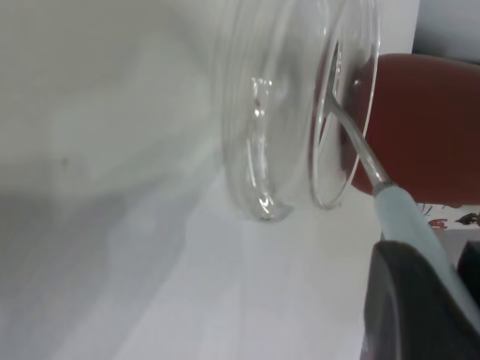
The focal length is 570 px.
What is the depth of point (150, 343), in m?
0.15
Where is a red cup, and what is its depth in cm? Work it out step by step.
Pixel: (441, 127)
Edge pixels: (424, 202), (448, 61)
Apparent size = √((448 - 424)² + (202 - 61)²) = 143 px
Physical size ≈ 8.4 cm
Distance from the camera = focal length · physical size / apparent size = 570 · 8.4 / 143 = 33.5 cm
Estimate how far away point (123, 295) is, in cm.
13.6
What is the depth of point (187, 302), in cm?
17.3
